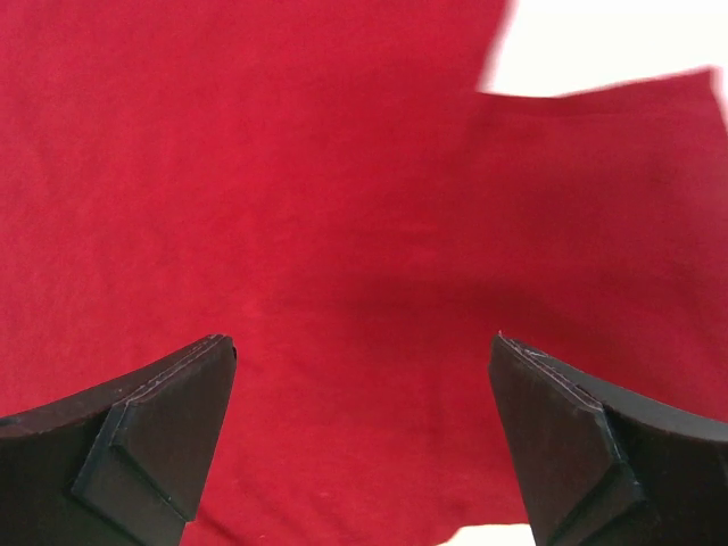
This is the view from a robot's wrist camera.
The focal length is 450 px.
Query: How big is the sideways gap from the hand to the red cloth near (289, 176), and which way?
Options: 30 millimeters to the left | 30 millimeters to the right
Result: 30 millimeters to the left
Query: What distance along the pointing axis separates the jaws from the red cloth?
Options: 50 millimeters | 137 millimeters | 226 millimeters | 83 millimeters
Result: 83 millimeters
